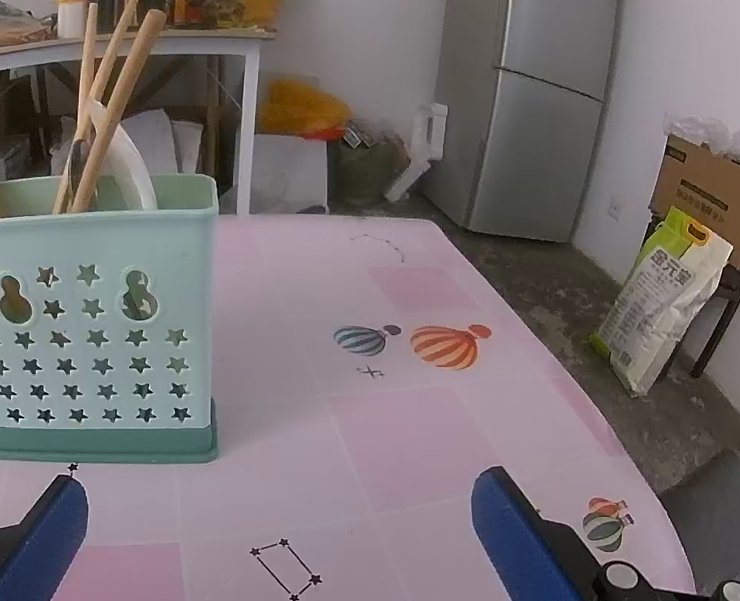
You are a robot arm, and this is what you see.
[request] How far do you reckon point column 241, row 263 is from the yellow-green sack near column 663, row 299? I need it in centimeters.
[reply] From point column 241, row 263 to the yellow-green sack near column 663, row 299 it is 123.4 centimetres.
[request] Compare the depth of point column 228, row 470 and the yellow-green sack near column 663, row 299. Which is farther?
[reply] Comparing the yellow-green sack near column 663, row 299 and point column 228, row 470, the more distant object is the yellow-green sack near column 663, row 299.
[request] Guess how far point column 365, row 45 is from the lens. I need it in centimeters.
[reply] From where the picture was taken, point column 365, row 45 is about 211.0 centimetres away.
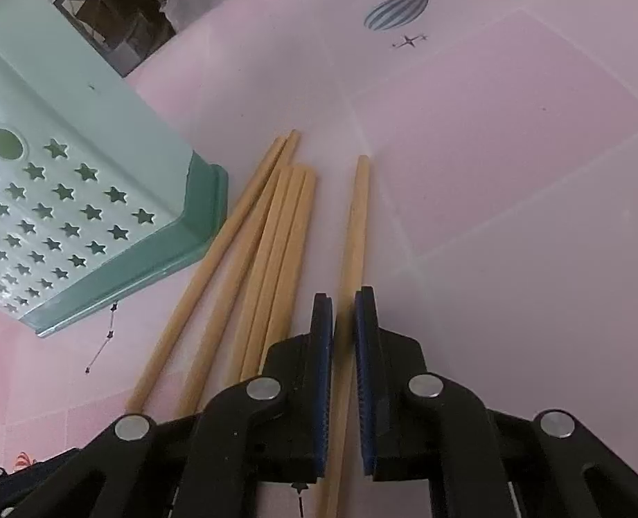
[request] How far do you reckon the outermost chopstick near column 357, row 215 is from point column 156, row 312? I need it in centimeters.
[reply] From the outermost chopstick near column 357, row 215 to point column 156, row 312 it is 11.0 centimetres.
[request] Compare the depth of the outermost chopstick near column 357, row 215 and point column 325, row 10. Which is farther?
[reply] Comparing point column 325, row 10 and the outermost chopstick near column 357, row 215, the more distant object is point column 325, row 10.
[request] Guess how far point column 154, row 337 is from the lens. I need it in centimeters.
[reply] From where the picture was taken, point column 154, row 337 is about 18.7 centimetres away.
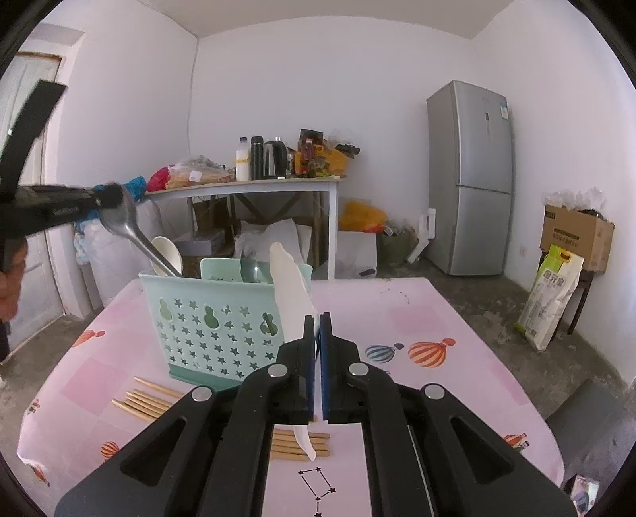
[request] How far do you reckon the grey table near column 246, row 184 is from the mint green basket near column 206, row 318? I need it in centimeters.
[reply] From the grey table near column 246, row 184 to the mint green basket near column 206, row 318 it is 93.4 centimetres.
[request] Compare the depth of the pink tablecloth near column 417, row 318 and the grey table near column 246, row 184. Which is farther?
[reply] Comparing the grey table near column 246, row 184 and the pink tablecloth near column 417, row 318, the more distant object is the grey table.
[request] Guess how far the mint green basket near column 206, row 318 is from the lens. I need it in centimeters.
[reply] From where the picture was taken, the mint green basket near column 206, row 318 is about 20.9 centimetres away.
